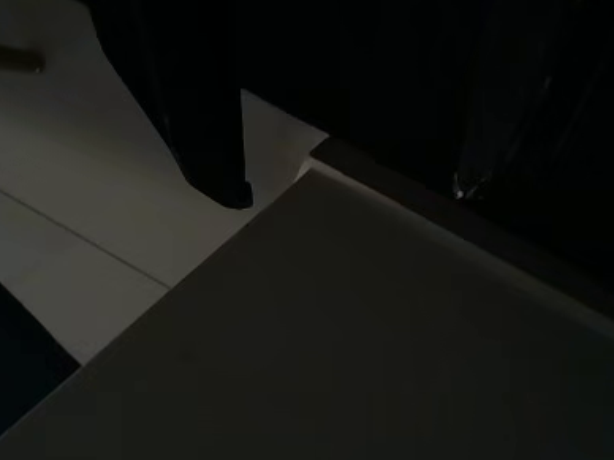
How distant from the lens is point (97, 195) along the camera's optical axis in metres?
0.832

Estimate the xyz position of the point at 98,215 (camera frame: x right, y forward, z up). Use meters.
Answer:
(-0.273, 0.841, 0.017)

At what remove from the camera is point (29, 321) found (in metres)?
0.936

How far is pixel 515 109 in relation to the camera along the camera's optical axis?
0.272 feet

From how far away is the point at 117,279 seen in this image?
2.822ft

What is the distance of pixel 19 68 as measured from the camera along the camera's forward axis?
811 millimetres

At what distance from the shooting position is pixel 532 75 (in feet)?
0.252

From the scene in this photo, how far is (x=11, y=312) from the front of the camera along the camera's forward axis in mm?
943

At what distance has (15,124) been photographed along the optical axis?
0.840m

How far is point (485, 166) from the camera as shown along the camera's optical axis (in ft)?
0.314

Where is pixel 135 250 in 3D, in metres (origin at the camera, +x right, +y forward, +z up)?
(-0.225, 0.837, -0.028)
